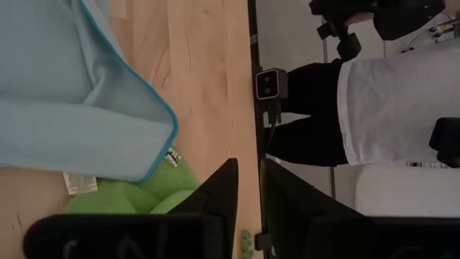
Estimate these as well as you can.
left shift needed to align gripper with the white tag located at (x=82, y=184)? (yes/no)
Yes

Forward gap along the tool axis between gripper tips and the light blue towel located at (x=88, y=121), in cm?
13.1 cm

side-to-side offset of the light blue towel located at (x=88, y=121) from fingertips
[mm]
159 mm left

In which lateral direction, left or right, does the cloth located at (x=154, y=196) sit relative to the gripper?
Left

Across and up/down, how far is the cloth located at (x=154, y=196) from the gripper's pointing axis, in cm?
10.1 cm left, then 10.8 cm down

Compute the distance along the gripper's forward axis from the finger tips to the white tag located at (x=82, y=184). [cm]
10.0 cm

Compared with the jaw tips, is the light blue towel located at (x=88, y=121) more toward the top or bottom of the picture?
Top

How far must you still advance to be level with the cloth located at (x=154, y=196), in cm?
13.2 cm

